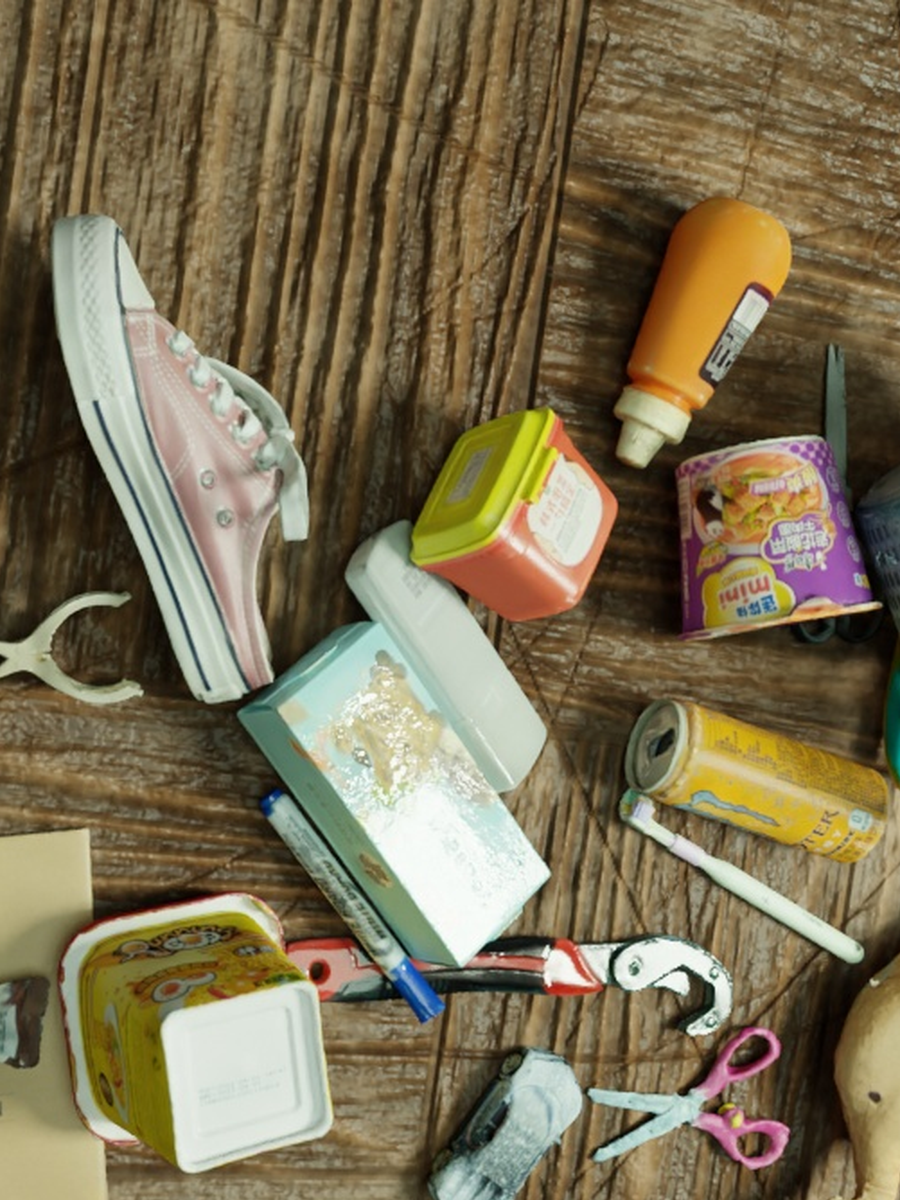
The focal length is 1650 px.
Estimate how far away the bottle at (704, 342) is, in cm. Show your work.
Opposite edges: (733, 198), (643, 468)
Physical size across the line of sight ≈ 15.5 cm
Size in pixels = sqrt((733 - 643)^2 + (468 - 198)^2) = 285 px
Depth = focal length * physical size / size in pixels = 1650 * 15.5 / 285 = 89.7 cm
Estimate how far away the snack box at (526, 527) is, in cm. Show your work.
Opposite edges: (554, 412), (464, 591)
Physical size across the line of sight ≈ 10.4 cm
Size in pixels = sqrt((554 - 464)^2 + (591 - 412)^2) = 200 px
Depth = focal length * physical size / size in pixels = 1650 * 10.4 / 200 = 85.8 cm
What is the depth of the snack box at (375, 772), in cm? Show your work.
Opposite edges: (298, 660), (500, 937)
Physical size across the line of sight ≈ 17.7 cm
Size in pixels = sqrt((500 - 298)^2 + (937 - 660)^2) = 343 px
Depth = focal length * physical size / size in pixels = 1650 * 17.7 / 343 = 85.1 cm
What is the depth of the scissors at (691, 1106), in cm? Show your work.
Opposite edges: (596, 1149), (784, 1149)
Physical size across the line of sight ≈ 10.9 cm
Size in pixels = 784 - 596 = 188 px
Depth = focal length * physical size / size in pixels = 1650 * 10.9 / 188 = 95.7 cm
